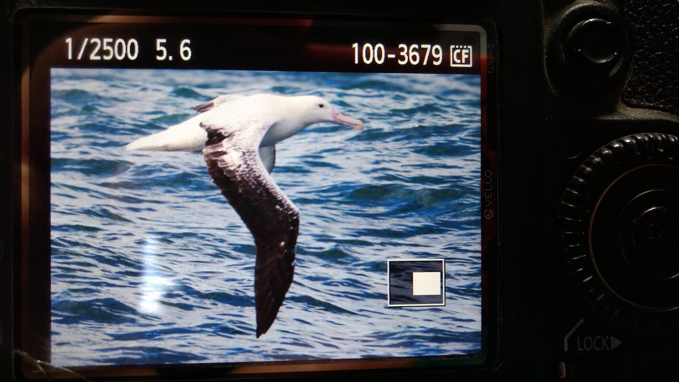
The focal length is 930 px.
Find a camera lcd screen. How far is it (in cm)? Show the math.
Position in the image: (254, 194)
Edge pixels: (24, 198), (492, 188)
Apparent size = √((492 − 24)² + (198 − 188)²) = 468 px
Actual size ≈ 6.7 cm
Distance from the camera = focal length × actual size / apparent size = 930 × 6.7 / 468 = 13.3 cm
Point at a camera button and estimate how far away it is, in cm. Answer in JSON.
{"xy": [594, 46], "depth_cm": 13.6}
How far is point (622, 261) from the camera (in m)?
0.134
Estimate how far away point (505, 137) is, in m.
0.137
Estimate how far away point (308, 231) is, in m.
0.133
